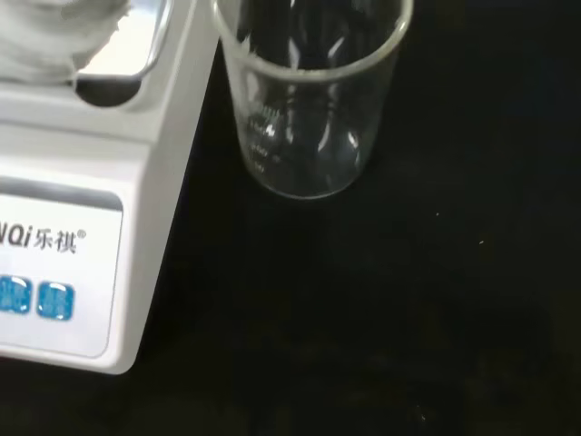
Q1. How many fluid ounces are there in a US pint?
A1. There are 16 US fluid ounces in a US pint.

Q2. Give me the range from the camera to the white scale at pixel x=73, y=210. (Unit: m) Round it.
A2. approximately 0.21 m

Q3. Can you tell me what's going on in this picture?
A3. A clear glass beaker stands on a black surface beside a white device with blue buttons that looks like a weighing scale.

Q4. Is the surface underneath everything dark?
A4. Yes, it's black.

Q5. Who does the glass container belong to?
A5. I can't tell from the photo.

